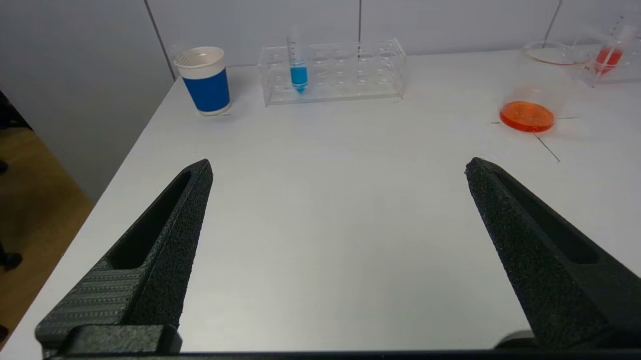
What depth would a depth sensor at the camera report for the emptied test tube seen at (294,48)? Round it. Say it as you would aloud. Fifty-four centimetres.
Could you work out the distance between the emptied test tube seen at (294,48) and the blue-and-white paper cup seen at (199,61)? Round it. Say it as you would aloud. Sixteen centimetres.
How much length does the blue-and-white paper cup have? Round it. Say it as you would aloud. Twelve centimetres.
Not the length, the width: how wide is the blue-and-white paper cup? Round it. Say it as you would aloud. Seven centimetres.
